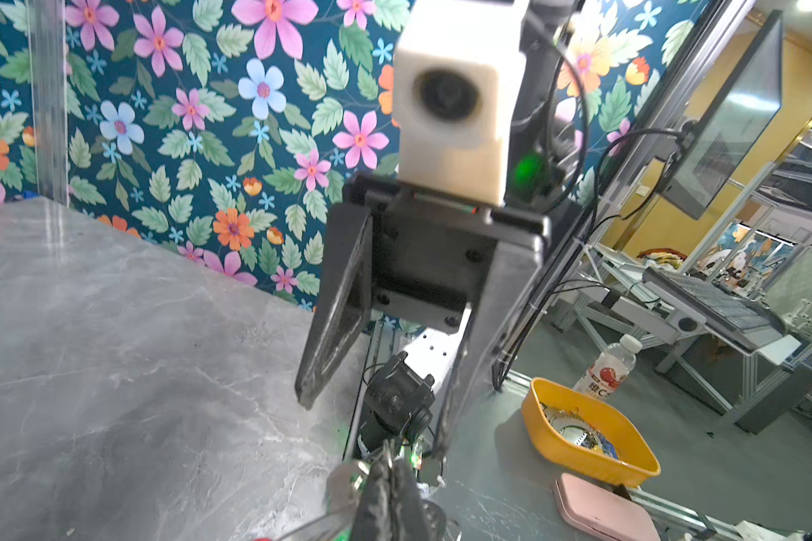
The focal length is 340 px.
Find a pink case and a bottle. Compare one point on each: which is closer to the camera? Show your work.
Pink case: pixel (595, 509), depth ≈ 54.0 cm
Bottle: pixel (612, 366), depth ≈ 75.7 cm
Depths: 54.0 < 75.7
Closer to the camera: pink case
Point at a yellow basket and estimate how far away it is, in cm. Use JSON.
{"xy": [626, 471], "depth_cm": 60.2}
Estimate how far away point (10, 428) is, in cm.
35.7
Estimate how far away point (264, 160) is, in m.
0.672
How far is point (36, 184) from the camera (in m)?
0.687
